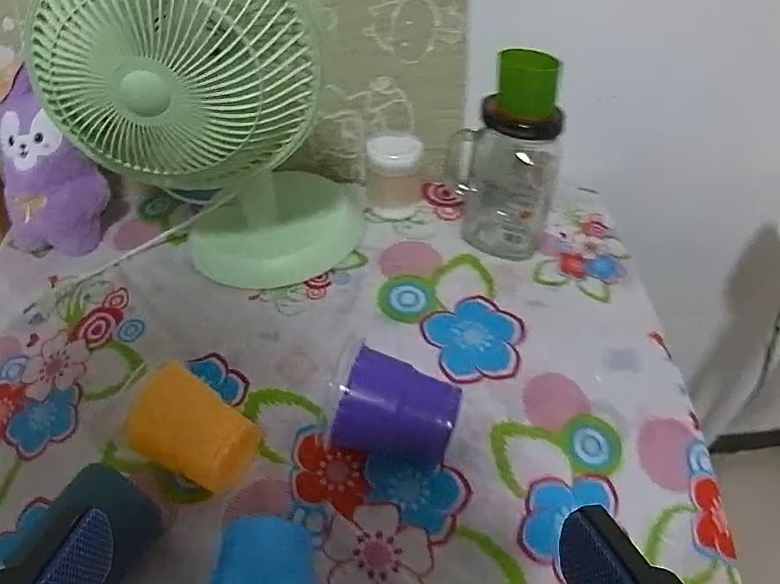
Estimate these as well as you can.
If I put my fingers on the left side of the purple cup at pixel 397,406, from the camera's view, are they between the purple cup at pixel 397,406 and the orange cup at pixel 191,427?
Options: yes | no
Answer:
yes
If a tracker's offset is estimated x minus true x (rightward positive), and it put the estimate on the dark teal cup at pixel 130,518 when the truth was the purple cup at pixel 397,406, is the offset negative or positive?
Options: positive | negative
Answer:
negative
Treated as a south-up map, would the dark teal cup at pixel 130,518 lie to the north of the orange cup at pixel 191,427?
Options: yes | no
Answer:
yes
